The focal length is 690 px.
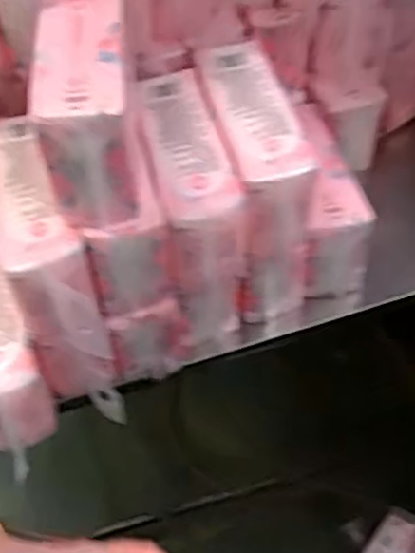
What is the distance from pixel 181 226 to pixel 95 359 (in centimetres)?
18.1

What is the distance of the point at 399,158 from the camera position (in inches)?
48.67

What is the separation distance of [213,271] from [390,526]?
2.472 ft

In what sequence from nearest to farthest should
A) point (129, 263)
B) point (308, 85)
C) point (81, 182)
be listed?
point (81, 182), point (129, 263), point (308, 85)

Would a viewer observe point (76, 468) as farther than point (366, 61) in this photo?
Yes

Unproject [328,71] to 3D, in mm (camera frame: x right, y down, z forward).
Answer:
(175, -298, 1034)

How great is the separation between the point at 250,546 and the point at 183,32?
1.040 meters

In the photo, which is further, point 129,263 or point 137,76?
point 137,76

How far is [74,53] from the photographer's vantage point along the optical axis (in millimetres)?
684

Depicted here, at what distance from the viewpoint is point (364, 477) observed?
1362mm

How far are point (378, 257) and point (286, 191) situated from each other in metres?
0.644

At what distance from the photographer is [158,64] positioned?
89.0cm

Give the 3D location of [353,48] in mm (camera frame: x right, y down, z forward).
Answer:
(206, -321, 1005)

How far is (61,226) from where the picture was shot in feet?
2.342

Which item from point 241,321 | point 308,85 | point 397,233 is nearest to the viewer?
point 241,321

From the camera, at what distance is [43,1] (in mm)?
732

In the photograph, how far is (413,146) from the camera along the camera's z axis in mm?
1205

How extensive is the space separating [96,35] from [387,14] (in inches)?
18.43

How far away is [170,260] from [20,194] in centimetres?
17.8

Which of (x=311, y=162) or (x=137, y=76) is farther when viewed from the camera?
(x=137, y=76)

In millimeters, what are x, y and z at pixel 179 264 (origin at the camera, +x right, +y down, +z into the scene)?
(-31, -13, 768)

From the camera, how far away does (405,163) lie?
123.6cm

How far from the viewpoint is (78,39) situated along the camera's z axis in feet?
2.270
